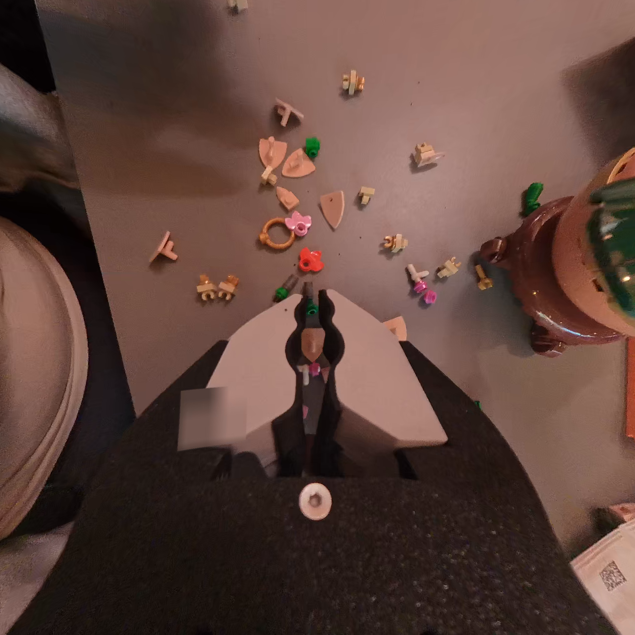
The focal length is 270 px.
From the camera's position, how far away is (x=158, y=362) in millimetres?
143

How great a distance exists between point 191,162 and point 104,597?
0.595 feet

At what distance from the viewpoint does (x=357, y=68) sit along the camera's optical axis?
0.551 feet

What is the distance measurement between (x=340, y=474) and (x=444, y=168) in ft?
0.616

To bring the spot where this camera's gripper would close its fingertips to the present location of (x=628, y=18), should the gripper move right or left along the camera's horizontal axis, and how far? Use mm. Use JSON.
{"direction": "right", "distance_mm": 215}

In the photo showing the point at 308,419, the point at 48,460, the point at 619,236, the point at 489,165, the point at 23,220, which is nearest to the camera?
the point at 619,236

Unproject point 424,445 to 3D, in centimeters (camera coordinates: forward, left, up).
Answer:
(6.3, -2.5, -3.0)

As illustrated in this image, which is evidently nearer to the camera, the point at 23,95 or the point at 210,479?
the point at 210,479

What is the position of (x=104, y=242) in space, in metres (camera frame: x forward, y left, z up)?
(0.148, 0.119, 0.042)

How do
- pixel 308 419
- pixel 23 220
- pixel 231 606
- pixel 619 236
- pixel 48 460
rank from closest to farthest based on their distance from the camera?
1. pixel 231 606
2. pixel 619 236
3. pixel 308 419
4. pixel 48 460
5. pixel 23 220

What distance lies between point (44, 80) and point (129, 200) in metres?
0.177

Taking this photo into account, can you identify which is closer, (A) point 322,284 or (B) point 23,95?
(A) point 322,284

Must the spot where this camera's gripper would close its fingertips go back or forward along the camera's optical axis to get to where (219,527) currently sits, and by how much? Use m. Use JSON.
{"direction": "back", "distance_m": 0.097}

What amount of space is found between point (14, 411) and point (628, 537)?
0.351 metres

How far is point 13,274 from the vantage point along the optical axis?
172mm

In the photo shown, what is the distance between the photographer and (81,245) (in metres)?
0.234

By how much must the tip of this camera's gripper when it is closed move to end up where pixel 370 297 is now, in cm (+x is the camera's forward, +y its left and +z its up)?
(1.0, -3.2, 0.1)

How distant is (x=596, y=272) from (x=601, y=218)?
0.063ft

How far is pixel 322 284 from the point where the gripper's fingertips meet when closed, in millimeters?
14

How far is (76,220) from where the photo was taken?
0.242 metres

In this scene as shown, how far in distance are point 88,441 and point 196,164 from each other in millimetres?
222

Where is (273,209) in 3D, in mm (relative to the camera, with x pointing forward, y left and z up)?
(156, 26, 63)

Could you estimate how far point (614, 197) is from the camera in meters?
0.089

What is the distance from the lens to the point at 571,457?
0.149 meters

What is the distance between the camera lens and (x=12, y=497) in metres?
0.175

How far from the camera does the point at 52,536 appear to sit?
7.81 inches
